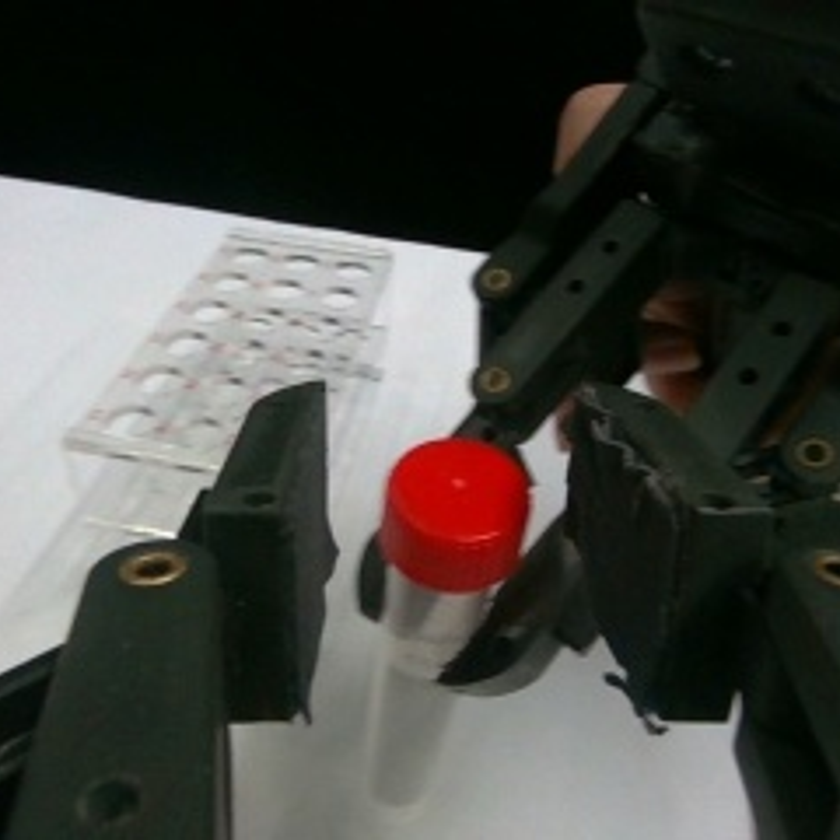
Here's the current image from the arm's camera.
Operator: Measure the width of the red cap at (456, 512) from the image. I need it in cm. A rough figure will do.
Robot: It's about 2 cm across.
